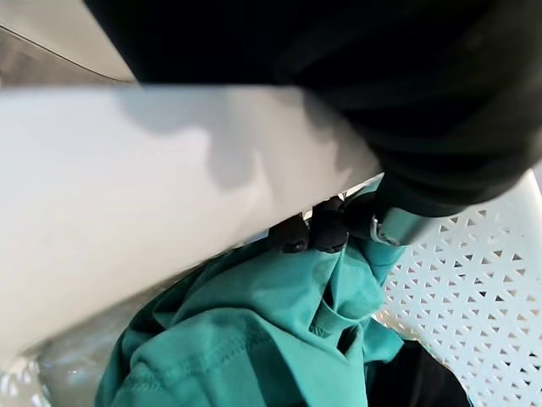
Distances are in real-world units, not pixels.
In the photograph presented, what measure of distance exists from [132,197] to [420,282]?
244 millimetres

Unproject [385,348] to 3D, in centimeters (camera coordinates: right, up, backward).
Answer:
(8.3, -9.7, -20.2)

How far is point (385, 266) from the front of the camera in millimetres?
170

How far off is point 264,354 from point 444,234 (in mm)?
175

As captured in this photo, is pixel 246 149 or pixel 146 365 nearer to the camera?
pixel 246 149

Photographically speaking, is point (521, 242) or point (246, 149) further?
point (521, 242)

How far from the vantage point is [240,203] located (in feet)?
0.23

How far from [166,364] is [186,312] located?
0.02 meters

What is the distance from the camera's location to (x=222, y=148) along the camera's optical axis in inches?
2.40

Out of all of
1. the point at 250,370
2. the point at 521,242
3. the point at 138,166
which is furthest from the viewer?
the point at 521,242

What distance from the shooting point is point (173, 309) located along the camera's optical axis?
5.04 inches

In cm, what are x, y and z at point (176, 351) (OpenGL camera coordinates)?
(-3.9, -5.2, -10.5)

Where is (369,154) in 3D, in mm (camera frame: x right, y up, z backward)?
(30, 21, -84)

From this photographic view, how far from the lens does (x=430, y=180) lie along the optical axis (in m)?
0.07

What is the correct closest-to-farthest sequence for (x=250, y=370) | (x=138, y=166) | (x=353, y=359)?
(x=138, y=166)
(x=250, y=370)
(x=353, y=359)

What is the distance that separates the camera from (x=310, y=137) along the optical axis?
72 millimetres

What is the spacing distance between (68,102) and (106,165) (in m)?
0.01

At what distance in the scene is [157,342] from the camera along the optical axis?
108mm

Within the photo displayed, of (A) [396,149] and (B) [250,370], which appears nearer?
(A) [396,149]

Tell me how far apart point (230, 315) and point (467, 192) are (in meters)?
0.09

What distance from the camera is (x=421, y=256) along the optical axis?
224 mm

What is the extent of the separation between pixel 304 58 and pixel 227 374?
105 mm

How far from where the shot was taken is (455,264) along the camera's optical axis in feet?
0.69
